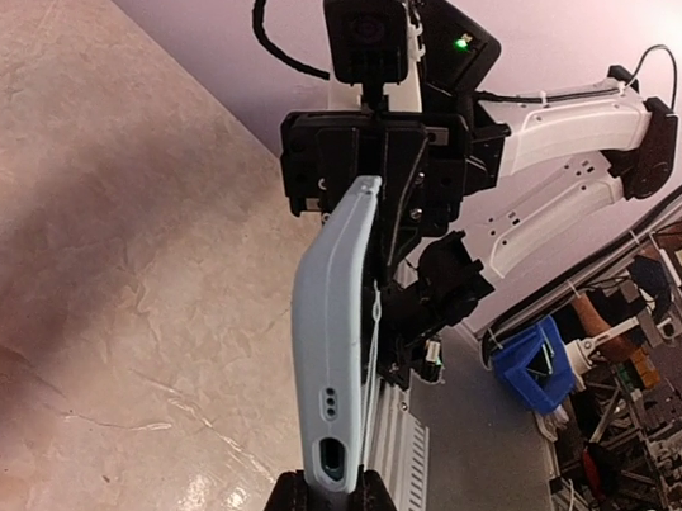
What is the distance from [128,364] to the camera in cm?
27.2

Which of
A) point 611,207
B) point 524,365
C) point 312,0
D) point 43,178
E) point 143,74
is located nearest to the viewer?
point 43,178

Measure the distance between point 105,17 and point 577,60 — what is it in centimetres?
69.3

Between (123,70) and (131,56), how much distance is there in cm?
5.0

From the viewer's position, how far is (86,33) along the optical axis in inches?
18.01

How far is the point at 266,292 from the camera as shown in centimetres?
43.7

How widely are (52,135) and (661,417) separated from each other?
13.227 ft

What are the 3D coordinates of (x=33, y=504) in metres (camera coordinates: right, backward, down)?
(-0.160, -0.170, 0.130)

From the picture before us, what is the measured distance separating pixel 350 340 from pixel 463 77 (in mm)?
254

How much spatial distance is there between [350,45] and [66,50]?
1.355 feet

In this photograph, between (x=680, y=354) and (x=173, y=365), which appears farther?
(x=680, y=354)

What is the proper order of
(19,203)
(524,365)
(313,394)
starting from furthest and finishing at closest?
(524,365) → (19,203) → (313,394)

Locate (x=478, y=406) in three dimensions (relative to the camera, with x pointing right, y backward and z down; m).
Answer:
(0.215, -0.647, 0.232)

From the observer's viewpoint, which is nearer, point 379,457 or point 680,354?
point 379,457

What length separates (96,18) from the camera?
19.49 inches

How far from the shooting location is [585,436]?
3.189 metres

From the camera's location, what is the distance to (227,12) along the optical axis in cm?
61.7

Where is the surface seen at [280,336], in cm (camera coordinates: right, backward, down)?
(-5.7, -41.5, 7.6)

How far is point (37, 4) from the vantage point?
0.408 meters

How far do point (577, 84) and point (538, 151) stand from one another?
34.3 cm

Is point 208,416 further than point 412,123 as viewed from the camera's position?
Yes

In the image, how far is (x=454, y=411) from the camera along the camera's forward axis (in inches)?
22.77

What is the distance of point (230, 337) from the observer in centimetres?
36.3
